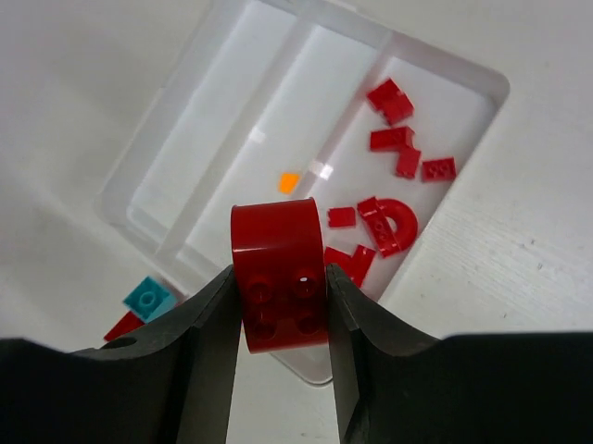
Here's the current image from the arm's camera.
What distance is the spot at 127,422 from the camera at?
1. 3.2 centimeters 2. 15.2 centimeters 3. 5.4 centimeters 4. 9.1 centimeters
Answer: 3
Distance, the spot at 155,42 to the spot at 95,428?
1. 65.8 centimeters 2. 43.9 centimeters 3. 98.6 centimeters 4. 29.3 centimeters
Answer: 2
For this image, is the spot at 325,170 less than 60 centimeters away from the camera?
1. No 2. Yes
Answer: 2
